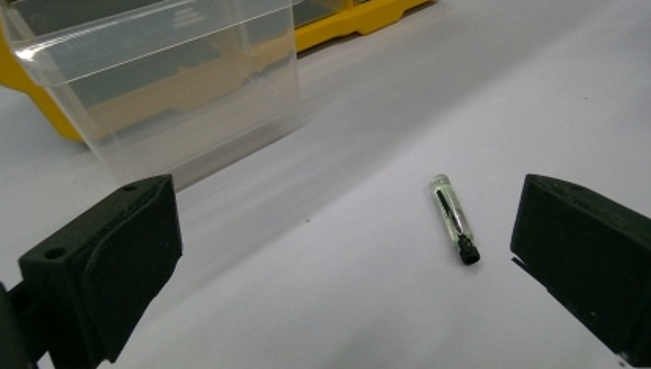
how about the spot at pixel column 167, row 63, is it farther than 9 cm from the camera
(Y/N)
Y
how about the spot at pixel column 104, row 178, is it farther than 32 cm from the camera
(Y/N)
N
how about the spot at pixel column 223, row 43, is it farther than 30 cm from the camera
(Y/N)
N
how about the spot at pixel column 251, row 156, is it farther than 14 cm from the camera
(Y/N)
Y
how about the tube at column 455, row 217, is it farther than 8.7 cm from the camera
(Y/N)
Y
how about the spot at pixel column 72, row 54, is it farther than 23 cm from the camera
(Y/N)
N
